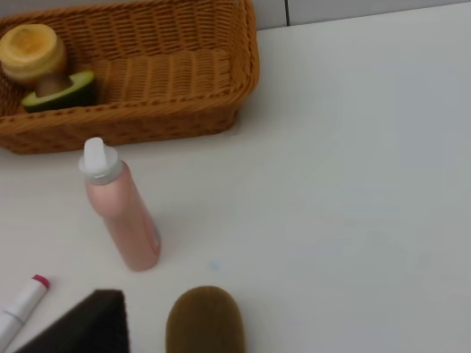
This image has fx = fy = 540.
<question>Cropping steadily from the right border, which object starts losing pixels first: the kiwi or the pink bottle at x=125, y=214? Format: JSON</question>
<answer>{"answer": "the kiwi"}</answer>
<question>If a finger tracing straight across the picture must touch the pink bottle at x=125, y=214 before the kiwi, does it start from the right or left? Format: JSON</question>
<answer>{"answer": "left"}</answer>
<question>With image rows numbered from the top starting at zero, is the row number of the kiwi smaller than that of the pink bottle at x=125, y=214? Format: JSON</question>
<answer>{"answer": "no"}</answer>
